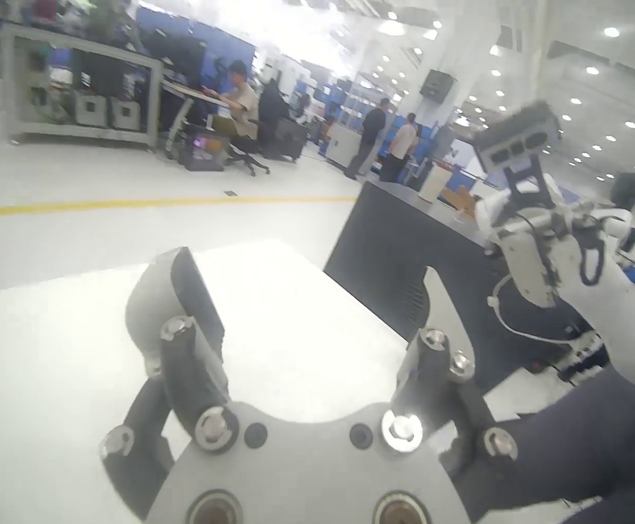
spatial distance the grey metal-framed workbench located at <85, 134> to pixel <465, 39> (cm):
712
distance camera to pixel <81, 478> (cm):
23
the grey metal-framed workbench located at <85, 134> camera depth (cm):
220
